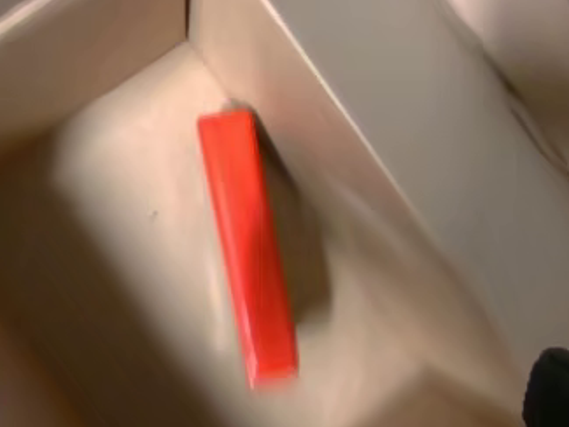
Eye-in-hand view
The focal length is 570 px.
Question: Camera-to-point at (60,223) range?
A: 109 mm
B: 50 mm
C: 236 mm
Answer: C

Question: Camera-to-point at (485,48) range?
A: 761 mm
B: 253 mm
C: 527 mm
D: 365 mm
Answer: B

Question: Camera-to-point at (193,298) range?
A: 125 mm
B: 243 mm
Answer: B

